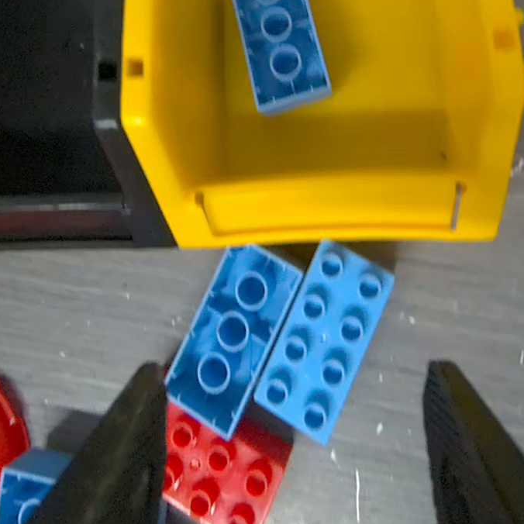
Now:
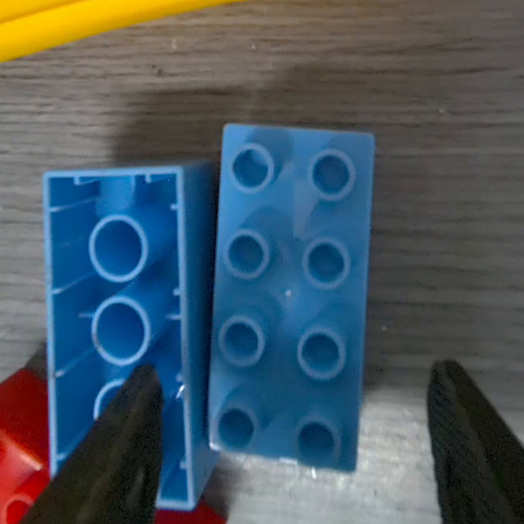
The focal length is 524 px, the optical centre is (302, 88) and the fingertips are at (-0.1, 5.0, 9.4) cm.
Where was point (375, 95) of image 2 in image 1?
[417, 290]
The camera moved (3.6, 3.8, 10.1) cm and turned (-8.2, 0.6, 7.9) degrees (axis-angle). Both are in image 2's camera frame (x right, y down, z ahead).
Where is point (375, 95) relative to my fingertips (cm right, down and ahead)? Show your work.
In image 1: (417, 290)
Lens distortion: small, but non-square pixels can throw off triangulation
Depth by eye: about 12.4 cm
Right of the camera = (x - centre x) * depth / focal length = (375 - 302) * 12.4 / 524 = 1.7 cm
Down from the camera = (y - centre y) * depth / focal length = (95 - 88) * 12.4 / 524 = 0.2 cm
Offset = (right, down, depth) - fingertips = (1.7, 0.2, 12.4) - (-0.1, 5.0, 9.4) = (1.8, -4.8, 3.0) cm
Would closing now pinch that exact spot? no
